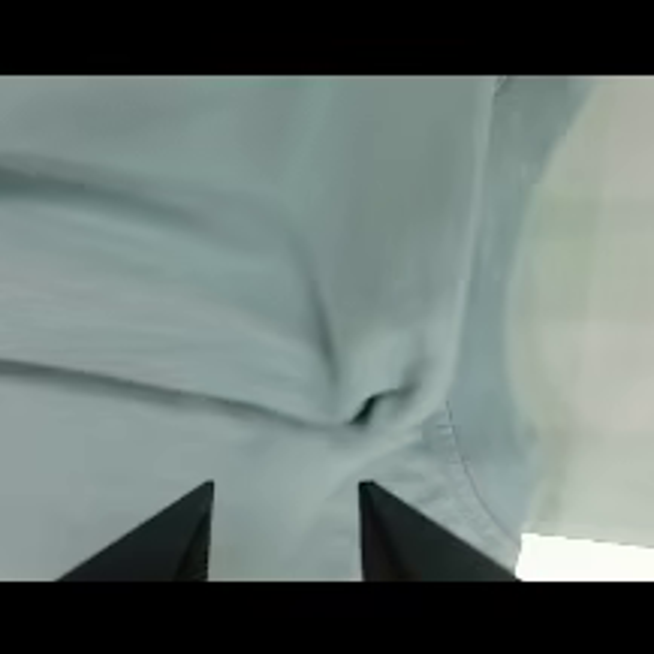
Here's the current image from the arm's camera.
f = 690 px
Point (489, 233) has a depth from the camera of 228 mm.
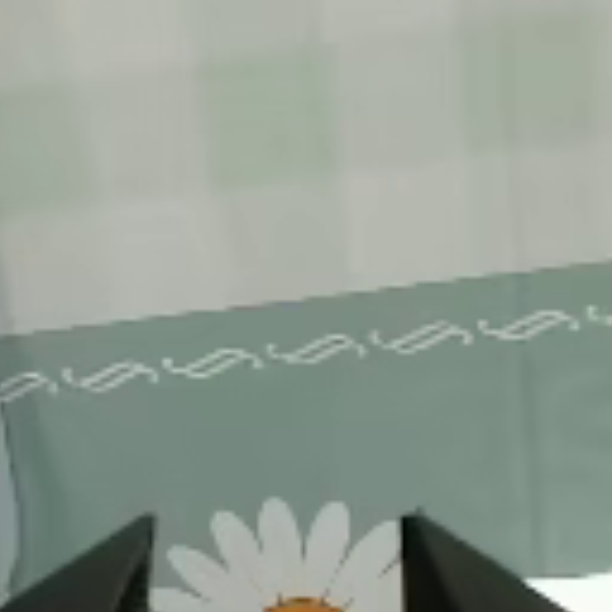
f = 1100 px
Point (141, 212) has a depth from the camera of 368 mm.
